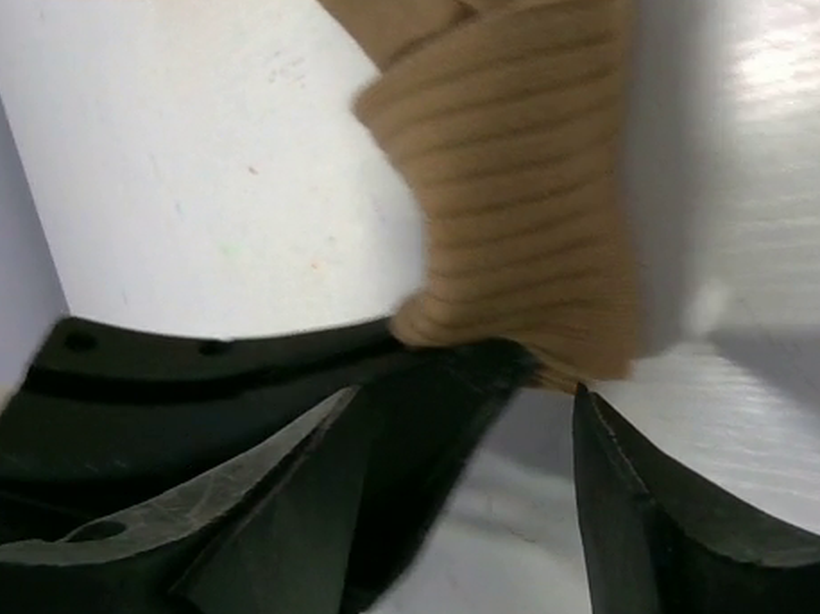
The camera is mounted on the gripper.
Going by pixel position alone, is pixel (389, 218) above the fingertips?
Yes
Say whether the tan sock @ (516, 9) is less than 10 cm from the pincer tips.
Yes
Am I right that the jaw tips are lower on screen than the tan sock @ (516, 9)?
Yes
